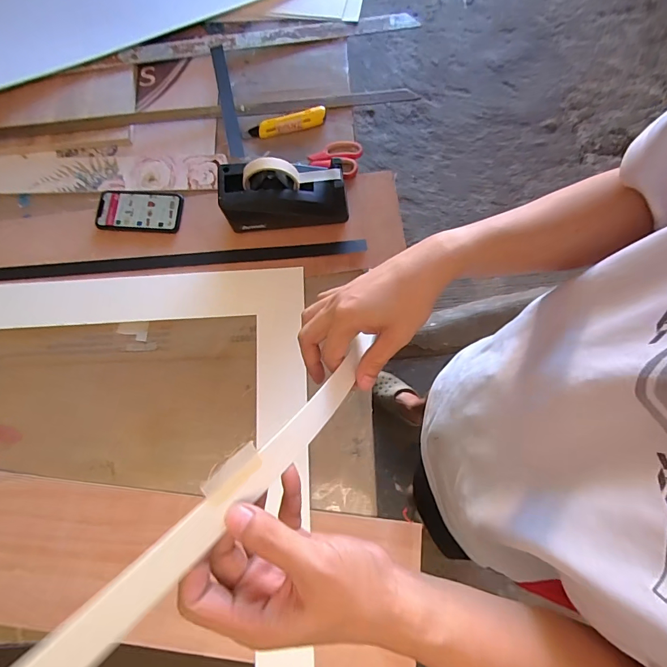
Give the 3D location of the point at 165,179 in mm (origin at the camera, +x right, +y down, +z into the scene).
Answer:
(-310, -284, 723)

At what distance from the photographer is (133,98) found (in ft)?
2.560

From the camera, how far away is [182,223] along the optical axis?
70.1 cm

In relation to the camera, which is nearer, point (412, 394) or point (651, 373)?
point (651, 373)

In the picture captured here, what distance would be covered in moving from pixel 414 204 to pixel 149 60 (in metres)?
1.026

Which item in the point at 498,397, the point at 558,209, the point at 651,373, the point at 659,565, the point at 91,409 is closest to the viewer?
the point at 659,565

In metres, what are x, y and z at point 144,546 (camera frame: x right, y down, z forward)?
(-0.275, 0.309, 0.570)

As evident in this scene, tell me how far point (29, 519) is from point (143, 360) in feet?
0.924

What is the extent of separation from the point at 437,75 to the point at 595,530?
6.337 ft

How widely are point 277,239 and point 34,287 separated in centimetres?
43.0

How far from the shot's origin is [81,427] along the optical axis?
2.043 ft

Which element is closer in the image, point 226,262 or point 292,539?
point 292,539

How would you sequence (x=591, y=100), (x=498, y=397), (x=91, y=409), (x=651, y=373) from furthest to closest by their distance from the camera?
(x=591, y=100)
(x=91, y=409)
(x=498, y=397)
(x=651, y=373)

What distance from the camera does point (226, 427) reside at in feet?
2.055

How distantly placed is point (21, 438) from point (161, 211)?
434 millimetres

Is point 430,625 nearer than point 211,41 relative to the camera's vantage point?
Yes

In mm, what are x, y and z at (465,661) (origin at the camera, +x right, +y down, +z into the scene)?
(80, 199, 238)

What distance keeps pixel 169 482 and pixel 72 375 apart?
9.52 inches

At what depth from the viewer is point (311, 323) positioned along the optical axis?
0.348 metres

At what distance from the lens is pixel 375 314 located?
31.2 cm

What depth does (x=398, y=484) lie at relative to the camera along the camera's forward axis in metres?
1.290

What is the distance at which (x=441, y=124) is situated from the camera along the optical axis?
63.76 inches

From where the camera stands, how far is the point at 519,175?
1.555m
